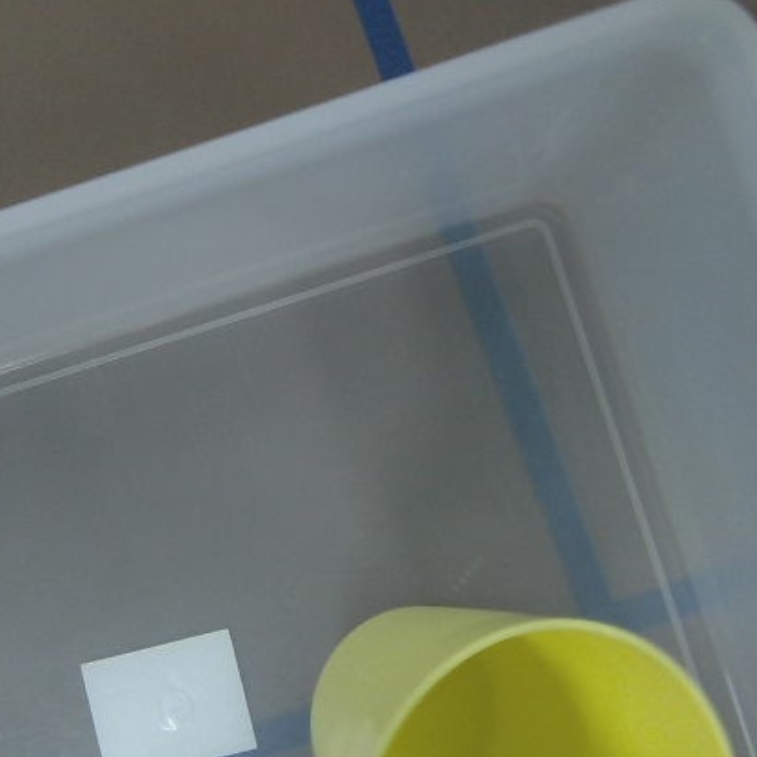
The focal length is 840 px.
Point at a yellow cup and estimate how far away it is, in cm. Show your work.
Pixel: (496, 707)
Edge pixels: (313, 704), (708, 704)
Apparent size = 708 − 313 = 395 px
Actual size ≈ 9.9 cm
Depth = focal length × actual size ÷ apparent size = 840 × 9.9 ÷ 395 = 21.1 cm
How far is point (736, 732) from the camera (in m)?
0.23
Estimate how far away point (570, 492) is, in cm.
24.0
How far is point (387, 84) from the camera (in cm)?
14.8
